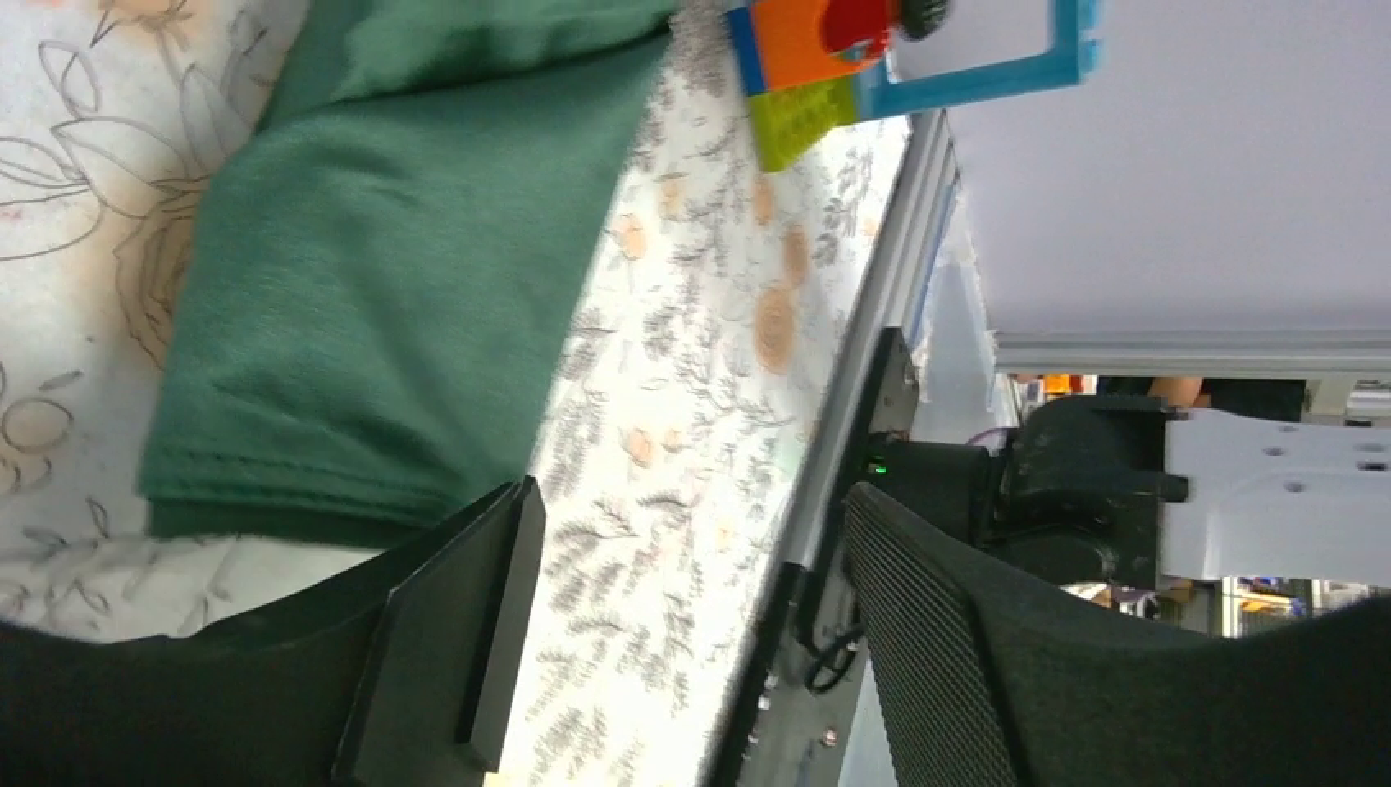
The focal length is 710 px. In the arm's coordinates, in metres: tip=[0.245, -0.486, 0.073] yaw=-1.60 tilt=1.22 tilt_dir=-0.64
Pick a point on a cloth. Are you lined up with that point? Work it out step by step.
Cloth: at (384, 286)
Spot straight below the gripper: (484, 473)
Gap right in the image ~ -0.048 m
Gap up in the image ~ 0.039 m
Image right, in the arm's axes = (cos(yaw), sin(yaw)) = (cos(-1.60), sin(-1.60)) = (-0.029, -1.000)
Image up, in the arm's axes = (-sin(yaw), cos(yaw)) = (1.000, -0.029)
Move = gap right * image right + gap up * image up = -0.048 * (-0.029, -1.000) + 0.039 * (1.000, -0.029) = (0.040, 0.047) m
Goal = tip + move = (0.245, -0.486) + (0.040, 0.047) = (0.285, -0.439) m
Length of the move = sqrt(0.040**2 + 0.047**2) = 0.062 m
Lined up (within 0.02 m)? 0.062 >= 0.02, so no
